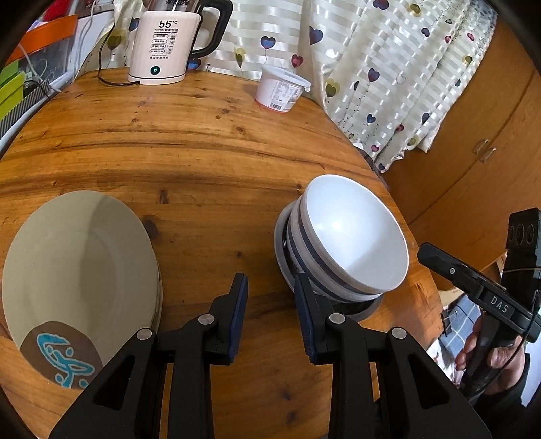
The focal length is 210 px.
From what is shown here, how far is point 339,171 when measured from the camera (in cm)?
35.8

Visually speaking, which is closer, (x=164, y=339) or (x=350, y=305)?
(x=164, y=339)

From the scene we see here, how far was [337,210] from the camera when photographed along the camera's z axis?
0.189m

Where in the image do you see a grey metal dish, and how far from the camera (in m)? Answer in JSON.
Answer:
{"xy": [369, 309], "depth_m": 0.154}

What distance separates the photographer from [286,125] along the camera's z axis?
39.0cm

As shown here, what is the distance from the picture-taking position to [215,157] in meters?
0.249

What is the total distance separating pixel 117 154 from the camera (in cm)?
19.2

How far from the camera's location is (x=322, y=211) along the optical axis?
183 mm

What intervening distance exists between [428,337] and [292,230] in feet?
0.976

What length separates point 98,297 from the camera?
0.097 m

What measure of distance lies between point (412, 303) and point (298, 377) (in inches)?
8.52

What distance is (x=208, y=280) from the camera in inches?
6.41

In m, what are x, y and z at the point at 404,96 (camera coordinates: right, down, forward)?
(0.595, -0.567, 0.629)

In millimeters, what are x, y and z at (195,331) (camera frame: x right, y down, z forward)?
(-29, 41, 71)

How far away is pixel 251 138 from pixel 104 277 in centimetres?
27.7

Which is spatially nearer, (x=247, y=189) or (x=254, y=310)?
(x=254, y=310)

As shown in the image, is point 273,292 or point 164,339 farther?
point 273,292

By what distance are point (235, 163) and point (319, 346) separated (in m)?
0.236
